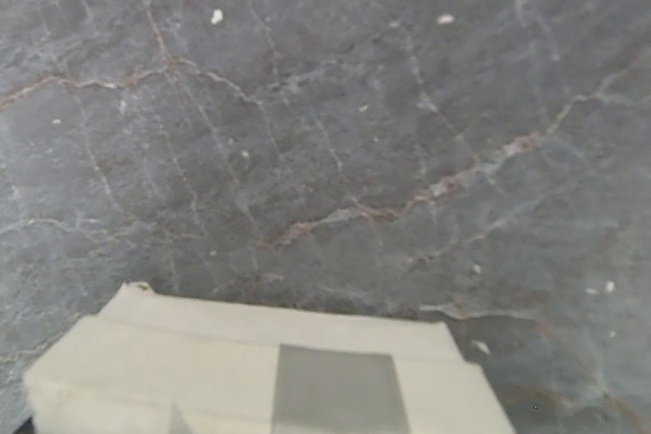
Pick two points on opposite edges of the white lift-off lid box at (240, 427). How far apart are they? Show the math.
Actual size ~ 7.3 cm
Edge pixels: (35, 427), (511, 427)
Size in the image = 511 - 35 = 476 px
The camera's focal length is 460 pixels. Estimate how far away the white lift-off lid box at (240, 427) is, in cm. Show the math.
Distance from the camera = focal length * actual size / size in the image = 460 * 7.3 / 476 = 7.1 cm
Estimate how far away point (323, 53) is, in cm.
9.6
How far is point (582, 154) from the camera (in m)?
0.092
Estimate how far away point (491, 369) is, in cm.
10.1
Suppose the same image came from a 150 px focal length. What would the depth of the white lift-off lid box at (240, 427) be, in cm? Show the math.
Distance from the camera = focal length * actual size / size in the image = 150 * 7.3 / 476 = 2.3 cm
